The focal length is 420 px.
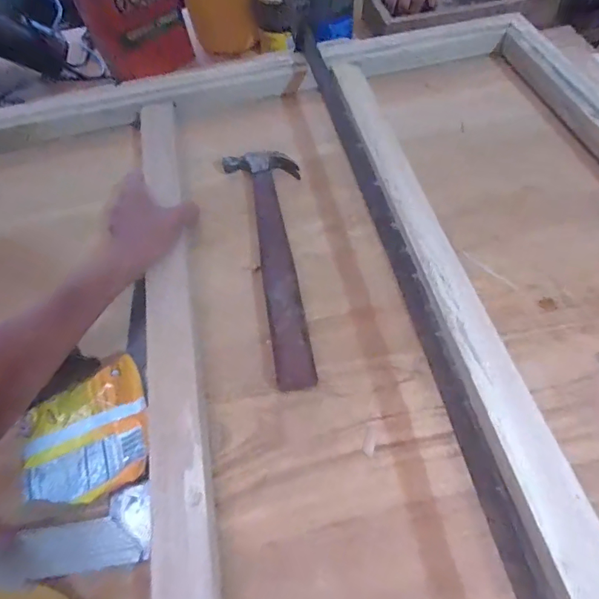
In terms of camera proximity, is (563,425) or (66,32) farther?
(66,32)

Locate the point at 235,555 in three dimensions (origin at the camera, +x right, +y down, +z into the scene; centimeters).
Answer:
(-5.2, 21.1, 37.3)

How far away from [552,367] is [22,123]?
0.75 metres

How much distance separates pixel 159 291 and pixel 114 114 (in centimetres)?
35.4

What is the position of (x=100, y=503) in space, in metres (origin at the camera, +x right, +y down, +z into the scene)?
(-0.174, 0.178, 0.399)

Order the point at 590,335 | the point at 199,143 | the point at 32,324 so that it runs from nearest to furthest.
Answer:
1. the point at 32,324
2. the point at 590,335
3. the point at 199,143

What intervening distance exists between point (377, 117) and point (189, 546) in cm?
53.4

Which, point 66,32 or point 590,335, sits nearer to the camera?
point 590,335

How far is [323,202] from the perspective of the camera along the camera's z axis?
21.32 inches

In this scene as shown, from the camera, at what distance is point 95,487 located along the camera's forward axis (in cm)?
38.6

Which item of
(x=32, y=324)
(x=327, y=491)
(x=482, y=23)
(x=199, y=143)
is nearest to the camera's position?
(x=32, y=324)

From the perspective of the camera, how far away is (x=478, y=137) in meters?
0.59

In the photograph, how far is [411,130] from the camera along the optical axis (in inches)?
23.26

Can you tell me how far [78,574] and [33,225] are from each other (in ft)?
1.30

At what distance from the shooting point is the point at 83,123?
62.2 centimetres

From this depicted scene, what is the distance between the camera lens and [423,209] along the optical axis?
1.591ft

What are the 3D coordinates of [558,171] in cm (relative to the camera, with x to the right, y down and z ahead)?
(34.5, -17.1, 53.4)

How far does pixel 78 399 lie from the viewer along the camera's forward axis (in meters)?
0.42

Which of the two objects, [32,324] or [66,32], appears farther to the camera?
[66,32]

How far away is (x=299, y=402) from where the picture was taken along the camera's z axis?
43.0 centimetres

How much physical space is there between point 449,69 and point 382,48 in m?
0.13

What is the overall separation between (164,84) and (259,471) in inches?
23.12

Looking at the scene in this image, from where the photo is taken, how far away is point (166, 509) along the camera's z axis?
361 mm
